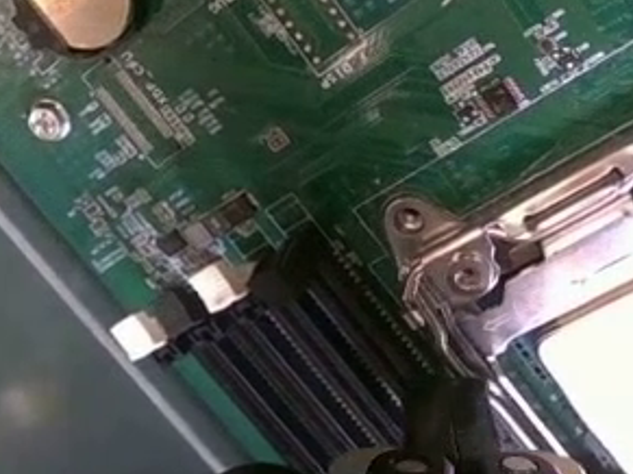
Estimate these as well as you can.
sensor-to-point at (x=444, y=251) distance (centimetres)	15.0
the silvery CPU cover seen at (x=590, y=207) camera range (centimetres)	13.8
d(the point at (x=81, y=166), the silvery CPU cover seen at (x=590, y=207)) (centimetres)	9.4
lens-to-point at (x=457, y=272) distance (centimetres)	15.0
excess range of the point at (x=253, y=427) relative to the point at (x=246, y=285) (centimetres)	3.2
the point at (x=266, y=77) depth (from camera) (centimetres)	14.8
